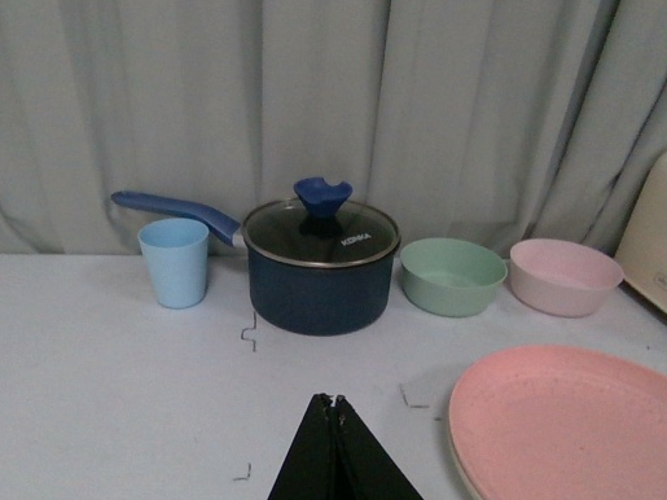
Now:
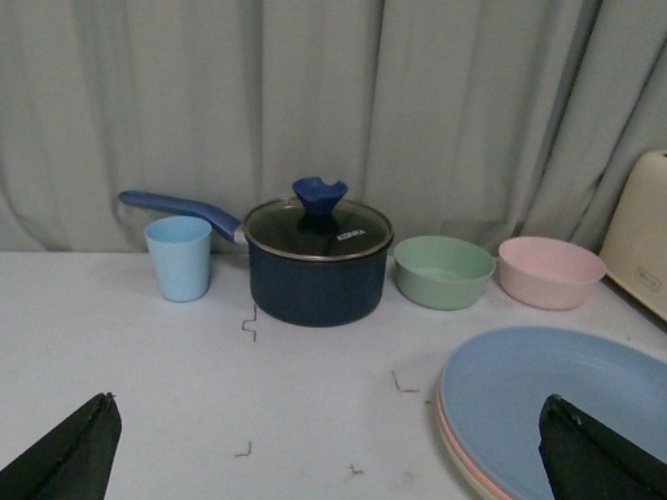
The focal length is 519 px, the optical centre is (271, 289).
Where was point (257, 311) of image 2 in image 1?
[256, 318]
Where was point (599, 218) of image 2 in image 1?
[614, 219]
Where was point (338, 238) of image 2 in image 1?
[342, 243]
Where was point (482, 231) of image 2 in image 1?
[492, 232]
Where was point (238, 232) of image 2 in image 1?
[237, 235]
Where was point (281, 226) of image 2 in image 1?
[282, 229]
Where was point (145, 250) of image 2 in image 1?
[139, 253]
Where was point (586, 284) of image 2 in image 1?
[602, 290]
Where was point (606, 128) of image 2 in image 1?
[625, 126]
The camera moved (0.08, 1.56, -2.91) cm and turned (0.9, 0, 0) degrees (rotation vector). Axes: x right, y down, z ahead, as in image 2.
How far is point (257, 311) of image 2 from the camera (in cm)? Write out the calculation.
Match in image 1: (256, 318)
Lens distortion: small
With the camera's turn undone = (256, 318) rotated by (-0.9, 0, 0) degrees = (256, 326)
Parallax in y = 326 - 311 = 15 px
Pixels from centre = 326 - 289 = 37 px
Depth = (focal length * move down - pixels from centre * move ahead) / parallax = (519 * 1.56 - 37 * (-2.91)) / 15 = (809.64 - (-107.67)) / 15 = 917.31 / 15 = 61.2 cm
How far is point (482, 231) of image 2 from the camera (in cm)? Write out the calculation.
Match in image 1: (492, 232)
Lens distortion: small
With the camera's turn undone = (492, 232) rotated by (-0.9, 0, 0) degrees = (492, 240)
Parallax in x = 492 - 482 = 10 px
Pixels from centre = 492 - 271 = 221 px
Depth = (focal length * move right - pixels from centre * move ahead) / parallax = (519 * 0.08 - 221 * (-2.91)) / 10 = (41.52 - (-643.11)) / 10 = 684.63 / 10 = 68.5 cm
